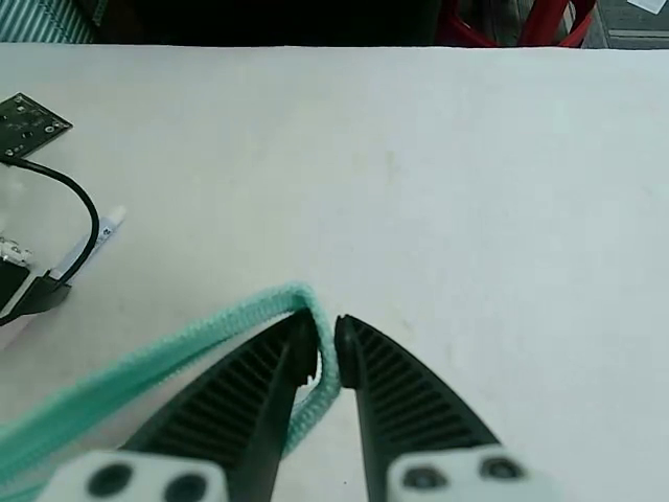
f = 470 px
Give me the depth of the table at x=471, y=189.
I'd estimate 33.4 cm.

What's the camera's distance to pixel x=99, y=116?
It's roughly 36.2 cm from the lens.

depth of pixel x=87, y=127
The camera is 36.0 cm from pixel x=87, y=127.

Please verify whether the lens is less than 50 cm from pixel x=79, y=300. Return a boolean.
True

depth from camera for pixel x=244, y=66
Maybe 37.2 cm.

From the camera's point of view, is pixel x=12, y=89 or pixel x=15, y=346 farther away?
Pixel x=12, y=89.

